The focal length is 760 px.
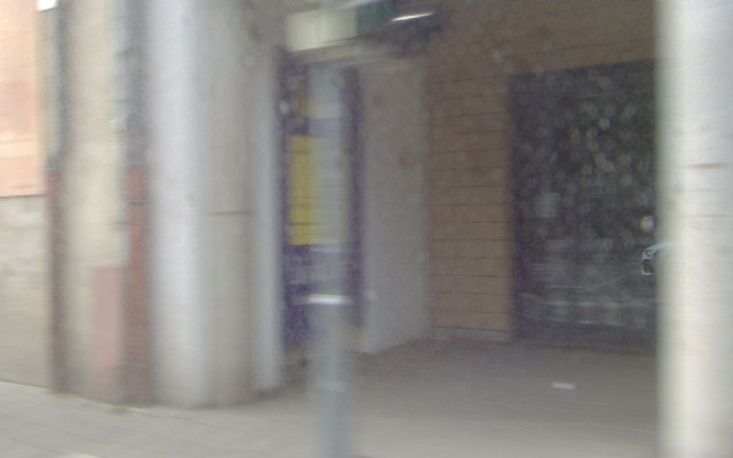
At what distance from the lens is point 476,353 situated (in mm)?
8203

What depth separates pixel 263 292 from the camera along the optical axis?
21.7 feet

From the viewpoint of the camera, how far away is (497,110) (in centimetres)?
879

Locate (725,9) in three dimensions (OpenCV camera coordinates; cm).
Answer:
(194, -114, 418)

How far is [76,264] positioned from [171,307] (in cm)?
95

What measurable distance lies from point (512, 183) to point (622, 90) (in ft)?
7.16

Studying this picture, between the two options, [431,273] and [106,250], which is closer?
[106,250]

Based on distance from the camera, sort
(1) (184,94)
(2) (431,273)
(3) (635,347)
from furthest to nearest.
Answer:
(2) (431,273) > (3) (635,347) > (1) (184,94)

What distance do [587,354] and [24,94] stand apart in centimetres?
603

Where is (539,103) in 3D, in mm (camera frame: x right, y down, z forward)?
(2466, -1711, 10925)

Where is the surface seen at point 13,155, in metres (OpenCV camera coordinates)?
(-3.14, -0.63, 6.69)

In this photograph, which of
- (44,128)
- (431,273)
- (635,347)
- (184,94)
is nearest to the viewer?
(184,94)

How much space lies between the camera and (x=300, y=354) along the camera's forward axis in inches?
305

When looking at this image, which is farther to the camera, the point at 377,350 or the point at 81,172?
the point at 377,350

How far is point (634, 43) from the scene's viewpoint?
7984mm

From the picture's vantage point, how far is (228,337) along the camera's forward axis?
6052 mm

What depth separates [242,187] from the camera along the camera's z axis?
20.1 feet

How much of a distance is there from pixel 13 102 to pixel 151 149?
155 cm

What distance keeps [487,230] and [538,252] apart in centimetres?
89

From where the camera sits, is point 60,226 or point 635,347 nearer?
point 60,226

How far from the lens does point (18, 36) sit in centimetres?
660

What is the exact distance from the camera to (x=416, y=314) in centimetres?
905

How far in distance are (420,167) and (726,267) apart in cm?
520
